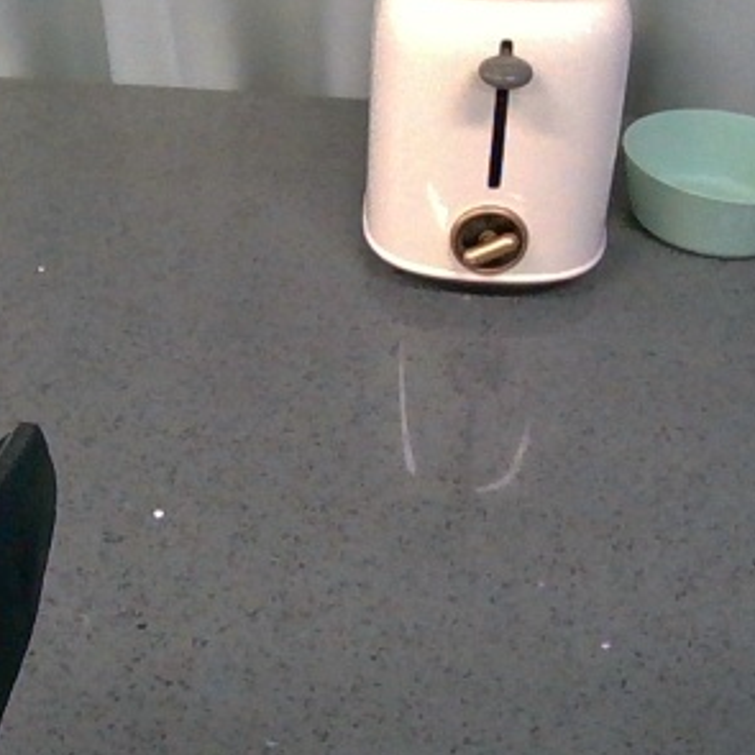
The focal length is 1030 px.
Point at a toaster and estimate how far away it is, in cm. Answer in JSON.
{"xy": [500, 65], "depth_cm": 46.1}
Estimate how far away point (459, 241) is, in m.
0.53
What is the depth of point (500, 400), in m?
0.48
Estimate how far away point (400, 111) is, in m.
0.51
